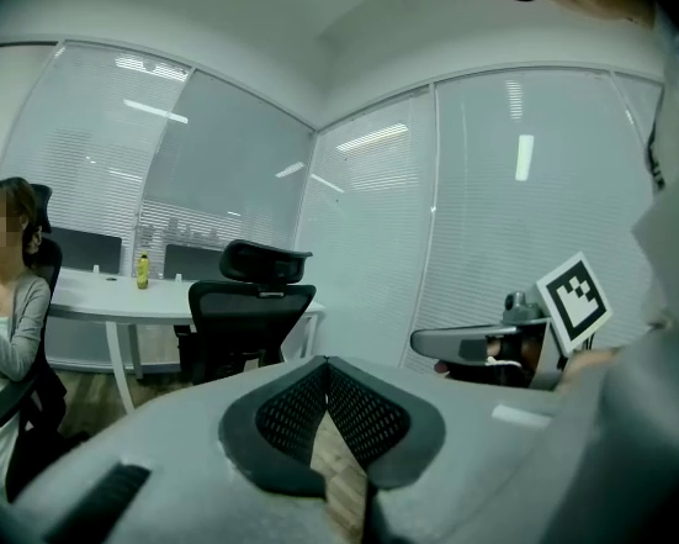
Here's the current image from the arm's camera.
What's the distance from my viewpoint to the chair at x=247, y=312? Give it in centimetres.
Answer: Roughly 61.1 centimetres from the viewpoint.
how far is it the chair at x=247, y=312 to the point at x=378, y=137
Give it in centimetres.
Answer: I get 137.6 centimetres.
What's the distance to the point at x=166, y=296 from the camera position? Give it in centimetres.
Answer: 73.6 centimetres, roughly.
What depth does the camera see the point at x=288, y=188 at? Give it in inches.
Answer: 60.4 inches from the camera.
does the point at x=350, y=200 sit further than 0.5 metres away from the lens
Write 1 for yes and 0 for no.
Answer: 1
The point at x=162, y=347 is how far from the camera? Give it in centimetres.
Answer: Roughly 104.3 centimetres from the viewpoint.
